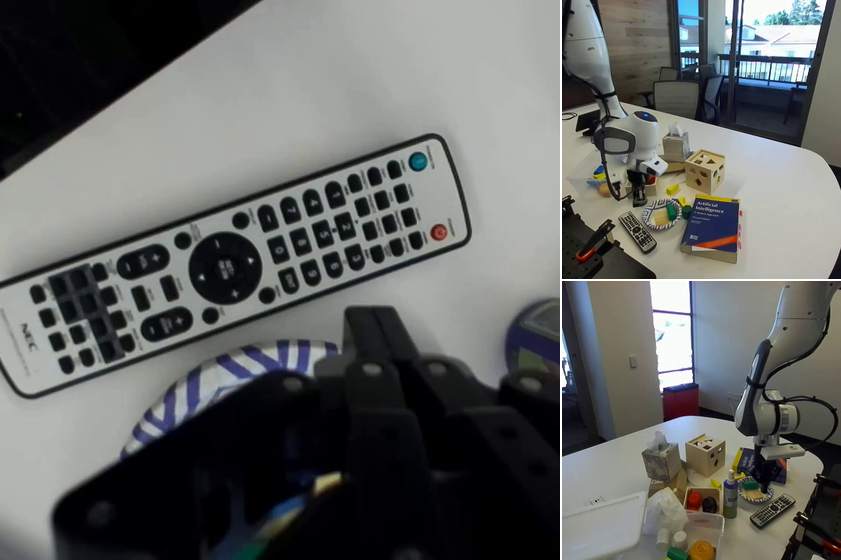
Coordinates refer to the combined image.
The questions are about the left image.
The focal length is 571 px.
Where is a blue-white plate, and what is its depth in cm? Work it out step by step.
Pixel: (187, 397)
Endpoints: (139, 419), (322, 341)
Size in the image = √((322 − 139)² + (419 − 341)²) = 199 px
True size ≈ 8.0 cm
Distance from the camera = focal length × true size / size in the image = 571 × 8.0 / 199 = 23.0 cm
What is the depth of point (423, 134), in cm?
24.2
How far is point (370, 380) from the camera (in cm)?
12.3
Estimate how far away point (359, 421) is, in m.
0.10
